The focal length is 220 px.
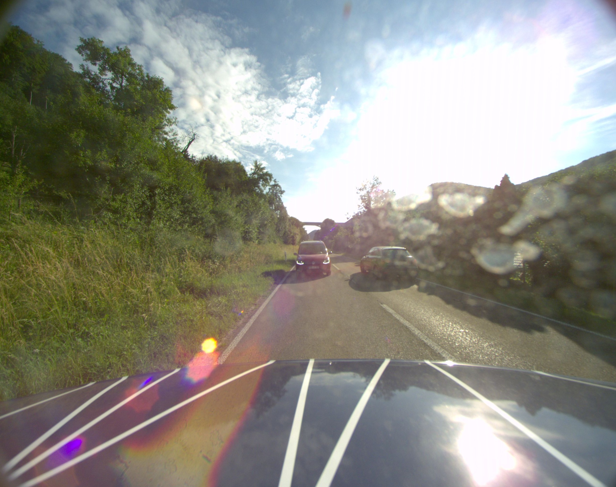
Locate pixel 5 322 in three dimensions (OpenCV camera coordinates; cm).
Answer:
(-394, 104, 298)

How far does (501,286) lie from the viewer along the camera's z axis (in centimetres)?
966

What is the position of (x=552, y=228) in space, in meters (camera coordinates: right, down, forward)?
(8.32, -0.49, 7.43)

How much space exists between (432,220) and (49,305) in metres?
17.1

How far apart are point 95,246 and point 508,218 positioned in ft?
47.6

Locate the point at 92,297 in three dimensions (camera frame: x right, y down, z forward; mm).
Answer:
(-4048, 1014, 4283)

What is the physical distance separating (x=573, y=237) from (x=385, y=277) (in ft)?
19.0

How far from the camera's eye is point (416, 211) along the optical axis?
102 ft

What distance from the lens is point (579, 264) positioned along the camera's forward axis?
270 inches

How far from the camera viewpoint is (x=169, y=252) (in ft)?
24.9

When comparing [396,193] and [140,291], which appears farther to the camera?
[396,193]

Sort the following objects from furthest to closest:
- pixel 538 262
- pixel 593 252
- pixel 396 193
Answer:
pixel 396 193, pixel 538 262, pixel 593 252

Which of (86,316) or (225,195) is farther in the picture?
(225,195)

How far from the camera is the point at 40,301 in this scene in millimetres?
3463

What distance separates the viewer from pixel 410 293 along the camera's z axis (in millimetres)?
7242

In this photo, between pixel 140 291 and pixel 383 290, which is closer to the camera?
pixel 140 291

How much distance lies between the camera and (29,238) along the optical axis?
16.6 ft

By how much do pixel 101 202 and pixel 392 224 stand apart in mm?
22197

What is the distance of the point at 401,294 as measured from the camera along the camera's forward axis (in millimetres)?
7228

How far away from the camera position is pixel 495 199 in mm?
9838

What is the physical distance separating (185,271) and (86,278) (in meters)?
2.75

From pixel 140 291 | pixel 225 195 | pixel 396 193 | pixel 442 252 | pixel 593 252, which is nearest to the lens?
pixel 140 291

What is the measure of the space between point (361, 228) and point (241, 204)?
115ft
